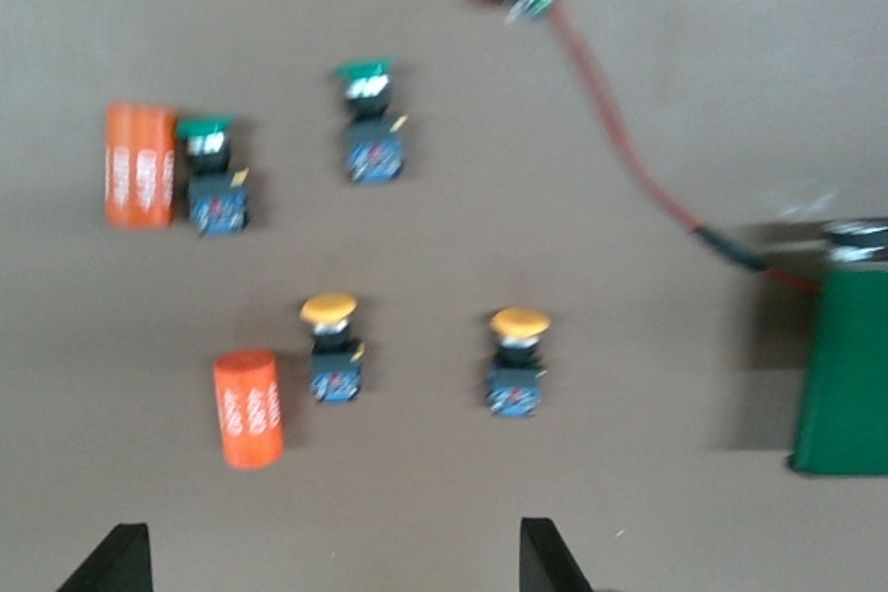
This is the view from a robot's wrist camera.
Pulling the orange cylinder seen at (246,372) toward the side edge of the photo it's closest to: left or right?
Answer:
Left.
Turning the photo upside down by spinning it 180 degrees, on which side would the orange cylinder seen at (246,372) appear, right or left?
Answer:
Right.
